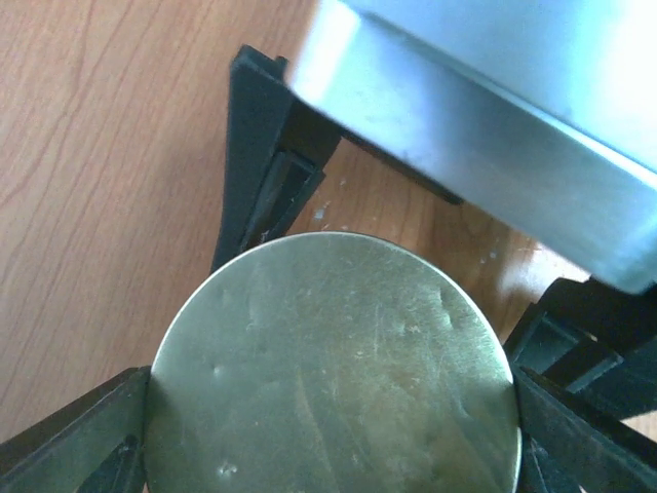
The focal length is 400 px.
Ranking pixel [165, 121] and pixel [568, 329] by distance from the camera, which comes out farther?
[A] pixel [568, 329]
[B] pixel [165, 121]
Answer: B
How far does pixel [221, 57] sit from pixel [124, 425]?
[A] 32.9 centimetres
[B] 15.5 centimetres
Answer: B
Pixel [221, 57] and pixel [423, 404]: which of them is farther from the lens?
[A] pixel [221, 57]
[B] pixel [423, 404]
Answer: A
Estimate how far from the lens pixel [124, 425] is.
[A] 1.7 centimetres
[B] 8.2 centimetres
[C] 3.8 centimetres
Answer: B
